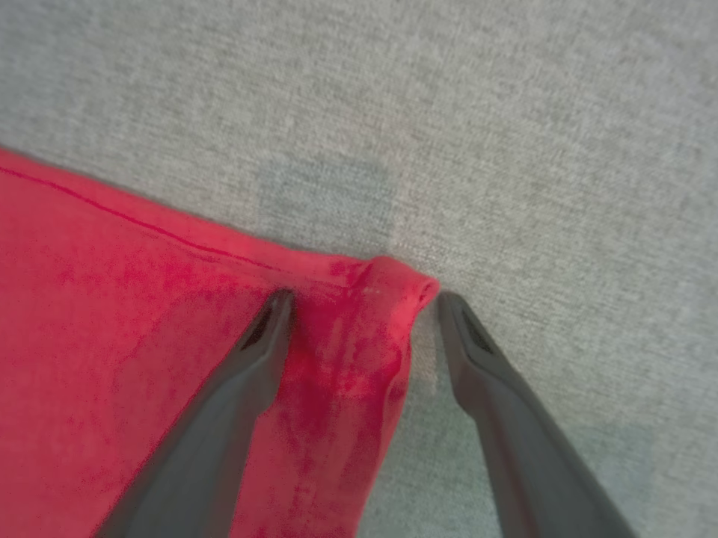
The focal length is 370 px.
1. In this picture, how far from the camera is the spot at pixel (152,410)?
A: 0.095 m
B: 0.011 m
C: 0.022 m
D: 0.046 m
A
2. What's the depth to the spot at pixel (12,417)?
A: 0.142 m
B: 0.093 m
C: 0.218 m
B
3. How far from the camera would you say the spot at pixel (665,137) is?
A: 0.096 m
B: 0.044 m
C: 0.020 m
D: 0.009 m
A
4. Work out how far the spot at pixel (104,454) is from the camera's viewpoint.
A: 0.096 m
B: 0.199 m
A
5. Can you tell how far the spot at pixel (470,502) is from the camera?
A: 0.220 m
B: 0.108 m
B
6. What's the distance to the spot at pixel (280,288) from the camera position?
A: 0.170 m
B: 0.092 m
B
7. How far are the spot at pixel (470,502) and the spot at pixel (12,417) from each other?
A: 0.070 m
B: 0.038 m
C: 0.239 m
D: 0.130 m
D
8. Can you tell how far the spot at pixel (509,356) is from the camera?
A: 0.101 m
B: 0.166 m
A
